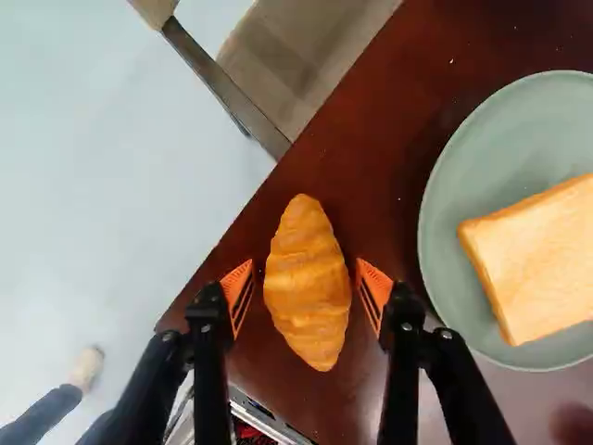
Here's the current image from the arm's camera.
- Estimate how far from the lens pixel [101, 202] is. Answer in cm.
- 89.7 cm
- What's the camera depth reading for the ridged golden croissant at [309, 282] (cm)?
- 15.4 cm
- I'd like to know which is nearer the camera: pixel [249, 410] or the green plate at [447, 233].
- the green plate at [447, 233]
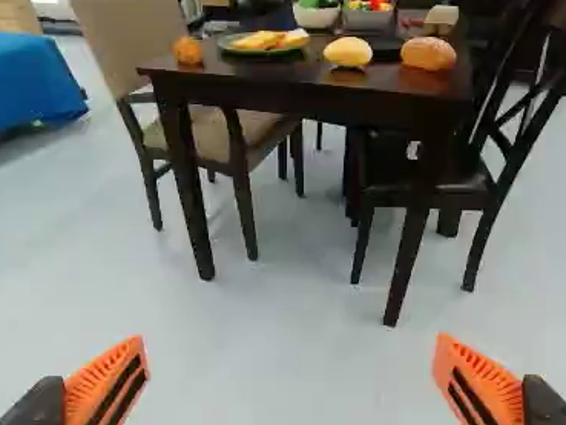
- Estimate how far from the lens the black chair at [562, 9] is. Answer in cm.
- 98.5 cm
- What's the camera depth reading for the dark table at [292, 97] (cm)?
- 87.5 cm
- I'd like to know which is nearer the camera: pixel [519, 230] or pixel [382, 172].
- pixel [382, 172]
